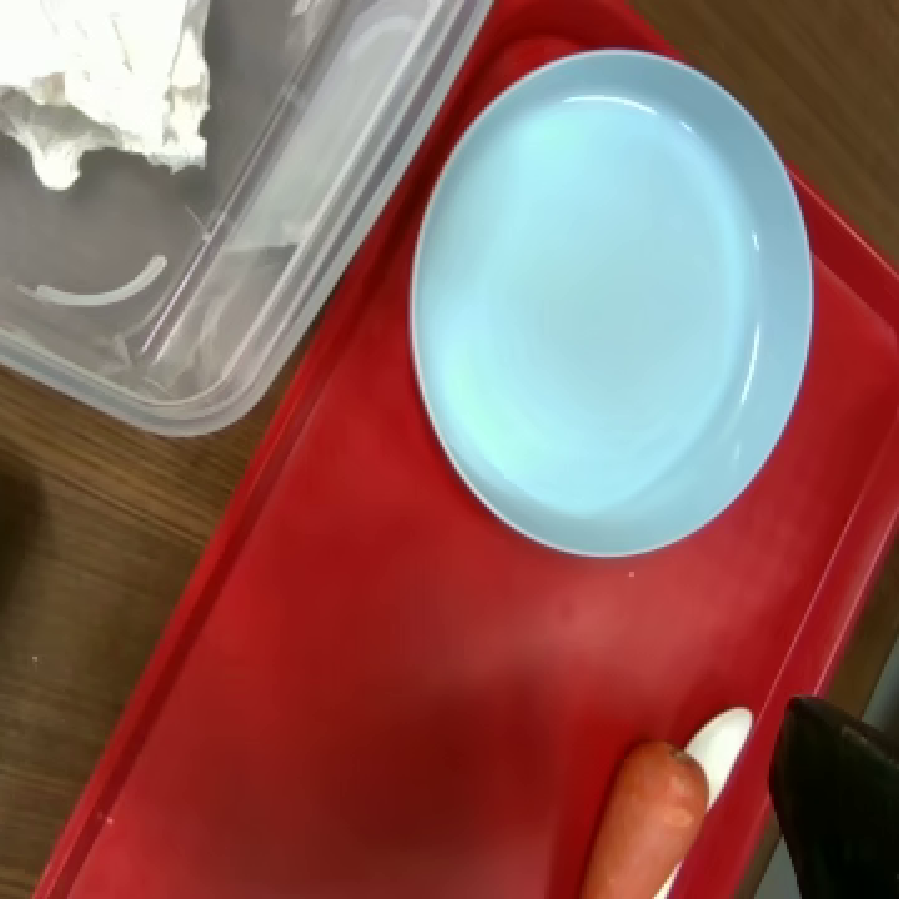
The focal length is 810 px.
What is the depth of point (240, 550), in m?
0.273
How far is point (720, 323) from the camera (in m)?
0.341
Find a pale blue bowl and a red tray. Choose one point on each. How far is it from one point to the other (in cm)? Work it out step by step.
Pale blue bowl: pixel (615, 260), depth ≈ 31.7 cm
Red tray: pixel (415, 673), depth ≈ 30.7 cm
Offset in the image plane ≈ 17.7 cm
Depth offset = 31.7 − 30.7 = 1.0 cm
Total distance = √(offset in the image plane² + depth offset²) = √(17.7² + 1.0²) = 17.7 cm
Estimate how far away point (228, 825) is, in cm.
28.4
